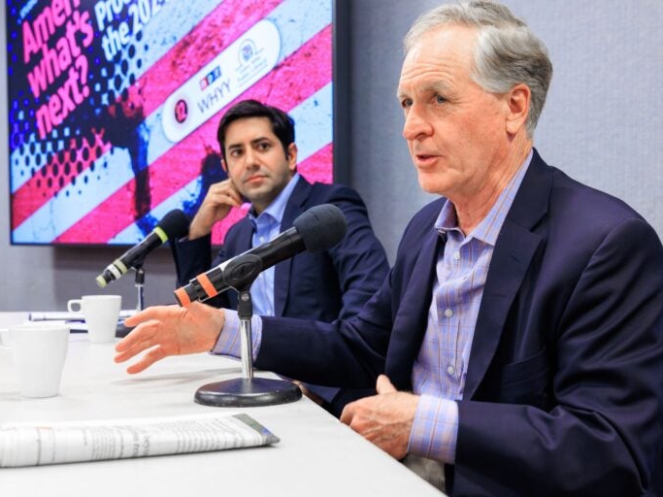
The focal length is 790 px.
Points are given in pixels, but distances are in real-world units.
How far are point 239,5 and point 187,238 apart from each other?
1.14 metres

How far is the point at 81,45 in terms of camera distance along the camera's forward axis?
3.81m

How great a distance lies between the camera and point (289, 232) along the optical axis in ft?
4.33

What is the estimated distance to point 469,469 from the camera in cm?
109

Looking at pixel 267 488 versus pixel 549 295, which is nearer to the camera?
pixel 267 488

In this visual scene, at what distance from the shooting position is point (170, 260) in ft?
11.9

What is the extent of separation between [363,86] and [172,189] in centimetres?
95

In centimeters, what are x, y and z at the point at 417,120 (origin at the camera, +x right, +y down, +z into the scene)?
(15, -22, 140)

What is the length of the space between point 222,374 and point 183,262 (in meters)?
1.21

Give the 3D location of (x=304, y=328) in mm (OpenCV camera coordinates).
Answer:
(-53, 155, 1538)

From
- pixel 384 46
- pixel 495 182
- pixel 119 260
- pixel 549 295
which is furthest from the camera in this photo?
pixel 384 46

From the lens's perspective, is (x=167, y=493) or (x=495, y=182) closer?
(x=167, y=493)

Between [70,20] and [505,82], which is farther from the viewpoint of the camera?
[70,20]

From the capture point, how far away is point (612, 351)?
1.08 meters

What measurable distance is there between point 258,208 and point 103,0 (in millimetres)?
1718

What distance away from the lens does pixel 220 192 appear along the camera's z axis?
2.74 m

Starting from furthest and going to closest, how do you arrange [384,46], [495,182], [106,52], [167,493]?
[106,52] → [384,46] → [495,182] → [167,493]

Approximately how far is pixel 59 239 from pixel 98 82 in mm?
798

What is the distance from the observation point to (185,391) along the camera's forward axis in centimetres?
132

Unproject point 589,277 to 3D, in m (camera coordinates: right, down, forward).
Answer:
(0.37, 0.04, 1.14)

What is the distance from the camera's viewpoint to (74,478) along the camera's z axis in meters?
0.83

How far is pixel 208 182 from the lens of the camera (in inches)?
133

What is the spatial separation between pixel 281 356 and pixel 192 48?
7.46 feet
